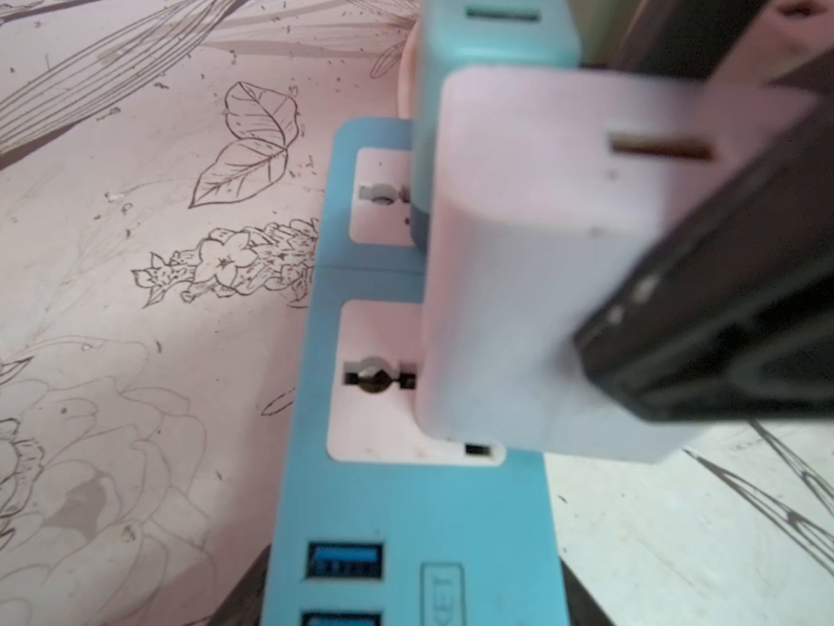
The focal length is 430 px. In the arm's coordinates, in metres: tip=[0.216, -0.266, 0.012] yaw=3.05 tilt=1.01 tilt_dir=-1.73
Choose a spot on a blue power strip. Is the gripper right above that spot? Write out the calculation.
Blue power strip: pixel (416, 516)
Where the gripper would land: (412, 569)
Error right in the picture ≈ -0.004 m
Error up in the picture ≈ 0.006 m
Picture right, in the arm's axes = (cos(yaw), sin(yaw)) = (cos(3.05), sin(3.05)) = (-0.996, 0.091)
Picture up, in the arm's axes = (-sin(yaw), cos(yaw)) = (-0.091, -0.996)
Move = error right × picture right + error up × picture up = -0.004 × (-0.996, 0.091) + 0.006 × (-0.091, -0.996) = (0.003, -0.006) m
Goal = tip + move = (0.216, -0.266) + (0.003, -0.006) = (0.219, -0.272) m
Length of the move = √(0.003² + (-0.006)²) = 0.007 m
Lined up (within 0.02 m)? 0.007 < 0.02, so yes
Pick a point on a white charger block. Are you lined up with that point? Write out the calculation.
White charger block: pixel (515, 251)
Where the gripper would land: (412, 569)
Error right in the picture ≈ 0.004 m
Error up in the picture ≈ 0.025 m
Picture right, in the arm's axes = (cos(yaw), sin(yaw)) = (cos(3.05), sin(3.05)) = (-0.996, 0.091)
Picture up, in the arm's axes = (-sin(yaw), cos(yaw)) = (-0.091, -0.996)
Move = error right × picture right + error up × picture up = 0.004 × (-0.996, 0.091) + 0.025 × (-0.091, -0.996) = (-0.006, -0.025) m
Goal = tip + move = (0.216, -0.266) + (-0.006, -0.025) = (0.210, -0.291) m
Length of the move = √((-0.006)² + (-0.025)²) = 0.026 m
Lined up (within 0.02 m)? 0.026 ≥ 0.02, so no
